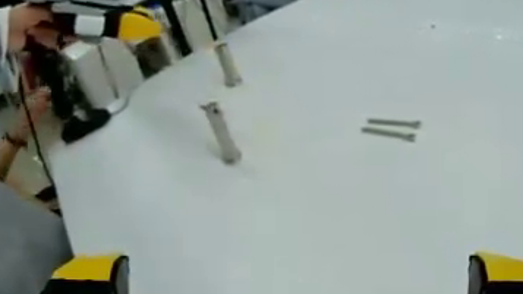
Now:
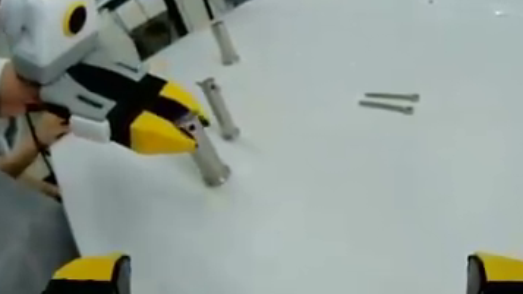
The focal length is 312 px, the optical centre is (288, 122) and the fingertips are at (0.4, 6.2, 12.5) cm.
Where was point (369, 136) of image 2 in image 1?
[370, 160]
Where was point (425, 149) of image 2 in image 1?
[426, 175]
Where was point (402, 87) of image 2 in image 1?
[404, 114]
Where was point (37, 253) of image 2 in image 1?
[36, 263]
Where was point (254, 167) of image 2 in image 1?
[255, 188]
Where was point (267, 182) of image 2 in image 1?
[268, 204]
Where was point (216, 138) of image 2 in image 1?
[217, 161]
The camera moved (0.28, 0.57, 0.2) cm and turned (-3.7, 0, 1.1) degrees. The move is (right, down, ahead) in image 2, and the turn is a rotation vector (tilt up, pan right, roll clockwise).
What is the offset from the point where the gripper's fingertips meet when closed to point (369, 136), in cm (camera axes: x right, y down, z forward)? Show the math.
Same point in image 1: (370, 160)
Lens distortion: small
Without the rotation = (370, 160) rotated by (3.7, 0, -1.1) degrees = (370, 138)
Disparity in y = 138 - 136 = 2 px, too small to triangulate
Depth ≈ 25.2 cm
Right of the camera = (x - centre x) · depth / focal length = (369 - 288) · 25.2 / 312 = 6.5 cm
Down from the camera = (y - centre y) · depth / focal length = (136 - 122) · 25.2 / 312 = 1.1 cm
From the fingertips = (right, down, depth) - fingertips = (6.5, 1.1, 25.2) - (0.4, 6.2, 12.5) = (6.1, -5.1, 12.7) cm
Between the fingers? no
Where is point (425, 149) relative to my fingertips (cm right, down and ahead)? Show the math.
Same point in image 1: (426, 175)
Lens distortion: too large to triangulate
Depth ≈ 22.2 cm
Right of the camera ≈ 10.5 cm
Down from the camera ≈ 2.1 cm
From the fingertips = (right, down, depth) - fingertips = (10.5, 2.1, 22.2) - (0.4, 6.2, 12.5) = (10.1, -4.1, 9.7) cm
Between the fingers? no
